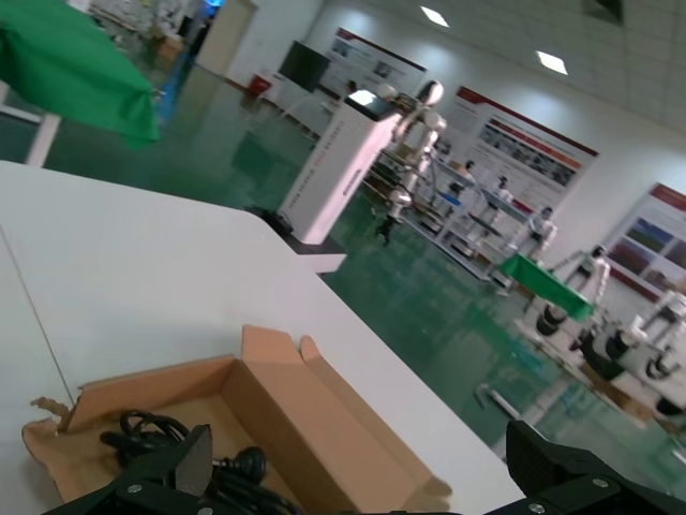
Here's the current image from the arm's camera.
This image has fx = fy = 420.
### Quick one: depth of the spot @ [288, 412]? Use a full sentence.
The range from the camera to the spot @ [288, 412] is 0.44 m.

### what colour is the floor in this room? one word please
green

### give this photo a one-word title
workshop

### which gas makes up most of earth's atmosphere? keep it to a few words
nitrogen gas

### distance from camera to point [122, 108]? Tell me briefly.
The depth at point [122, 108] is 1.58 m.

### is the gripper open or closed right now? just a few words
it's open

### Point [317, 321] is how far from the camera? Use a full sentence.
The estimated depth of point [317, 321] from the camera is 0.76 m.

